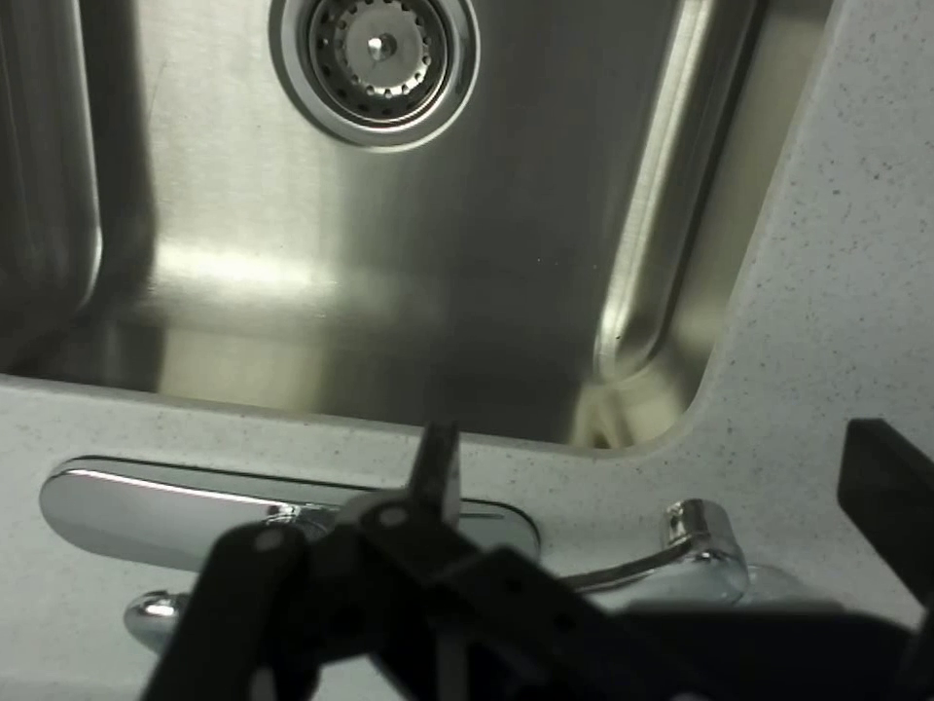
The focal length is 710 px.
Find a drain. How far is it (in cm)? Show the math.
Pixel: (374, 56)
Opposite edges: (278, 73), (474, 73)
Span in the image = 474 − 278 = 196 px
True span ≈ 11.6 cm
Depth = focal length × true span / span in the image = 710 × 11.6 / 196 = 42.0 cm
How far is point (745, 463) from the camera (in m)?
0.374
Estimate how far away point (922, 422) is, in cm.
36.4
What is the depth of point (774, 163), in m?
0.310
